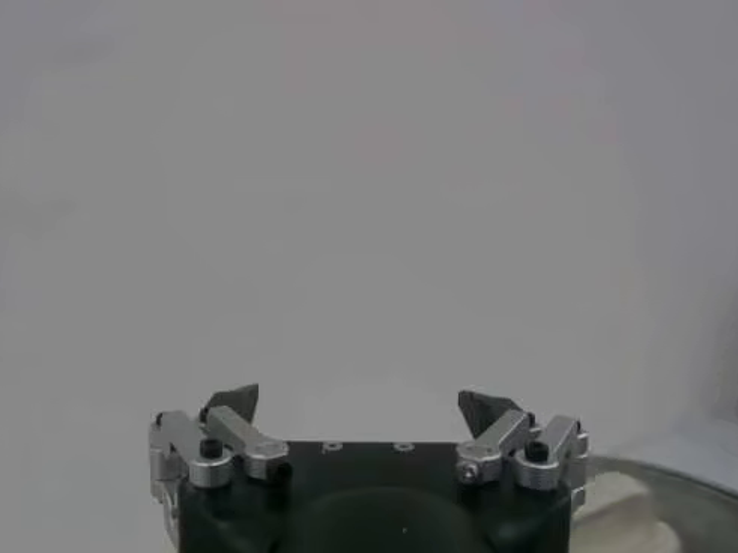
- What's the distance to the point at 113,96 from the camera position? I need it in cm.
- 45.5 cm
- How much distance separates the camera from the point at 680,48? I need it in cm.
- 70.9 cm
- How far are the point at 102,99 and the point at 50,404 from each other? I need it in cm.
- 30.8 cm
